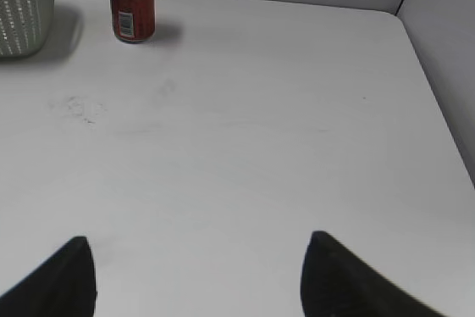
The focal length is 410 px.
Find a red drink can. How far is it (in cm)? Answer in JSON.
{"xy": [133, 10], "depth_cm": 50.4}
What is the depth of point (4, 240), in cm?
35.5
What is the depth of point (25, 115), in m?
0.447
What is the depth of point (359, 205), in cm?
40.4
